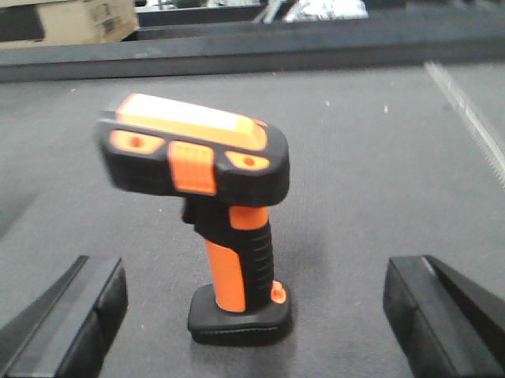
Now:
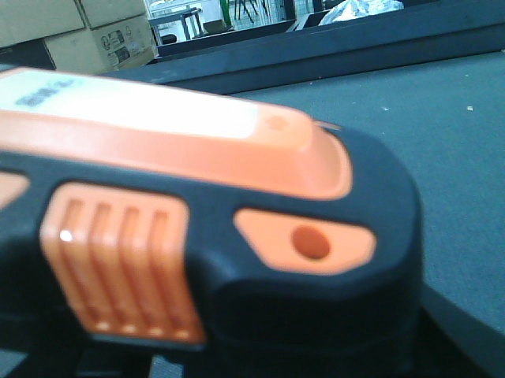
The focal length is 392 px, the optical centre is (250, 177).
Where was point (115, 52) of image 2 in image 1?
[102, 23]
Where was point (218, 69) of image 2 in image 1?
[196, 52]
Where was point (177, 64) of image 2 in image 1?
[161, 43]
